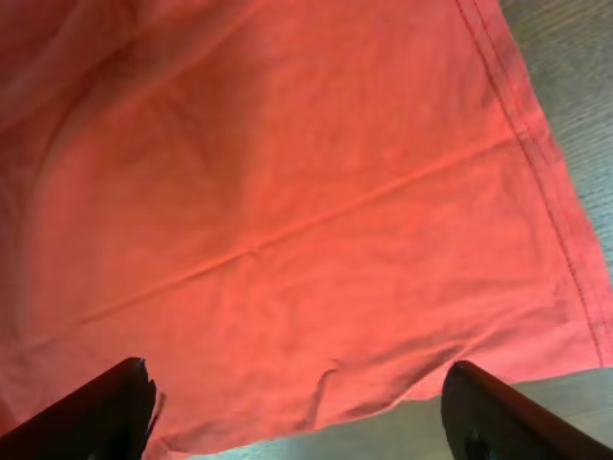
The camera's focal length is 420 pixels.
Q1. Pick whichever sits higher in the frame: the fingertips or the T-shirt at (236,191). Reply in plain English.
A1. The T-shirt at (236,191) is higher in the frame.

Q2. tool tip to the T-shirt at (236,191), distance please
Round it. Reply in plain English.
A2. It measures 17 cm.

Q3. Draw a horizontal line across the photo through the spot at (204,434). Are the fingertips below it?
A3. No.

